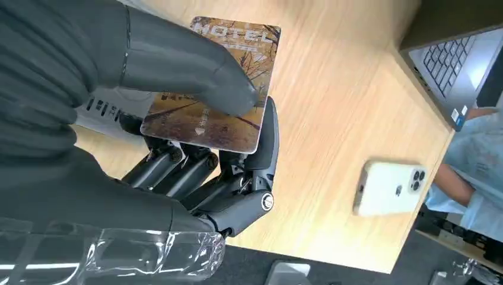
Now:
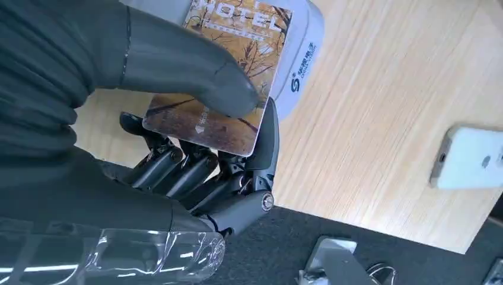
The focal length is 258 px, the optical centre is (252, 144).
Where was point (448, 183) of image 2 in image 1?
[368, 211]
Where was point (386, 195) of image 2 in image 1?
[314, 225]
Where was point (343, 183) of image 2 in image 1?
[271, 215]
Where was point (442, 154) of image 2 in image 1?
[361, 185]
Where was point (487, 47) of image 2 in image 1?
[389, 95]
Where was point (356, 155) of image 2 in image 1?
[282, 190]
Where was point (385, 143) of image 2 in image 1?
[309, 177]
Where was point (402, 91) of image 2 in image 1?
[320, 131]
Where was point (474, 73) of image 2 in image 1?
[382, 115]
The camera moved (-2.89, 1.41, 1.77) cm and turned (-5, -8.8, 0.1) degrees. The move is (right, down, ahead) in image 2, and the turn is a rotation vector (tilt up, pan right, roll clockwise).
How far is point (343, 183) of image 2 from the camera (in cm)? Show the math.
Same point in image 1: (271, 215)
Lens distortion: small
Corrected for the turn = (271, 215) rotated by (5, 8.8, -0.1) degrees = (311, 193)
Disparity in x = 311 - 343 = -32 px
Pixels from centre = 311 - 252 = 59 px
Depth = (focal length × move right - pixels from centre × move ahead) / disparity = (258 × (-2.89) - 59 × 1.77) / (-32) = (-745.62 - 104.43) / (-32) = -850.05 / (-32) = 26.6 cm
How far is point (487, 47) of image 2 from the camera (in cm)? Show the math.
Same point in image 1: (389, 95)
Lens distortion: small
Corrected for the turn = (389, 95) rotated by (5, 8.8, -0.1) degrees = (449, 64)
Disparity in x = 449 - 487 = -38 px
Pixels from centre = 449 - 252 = 197 px
Depth = (focal length × move right - pixels from centre × move ahead) / disparity = (258 × (-2.89) - 197 × 1.77) / (-38) = (-745.62 - 348.69) / (-38) = -1094.31 / (-38) = 28.8 cm
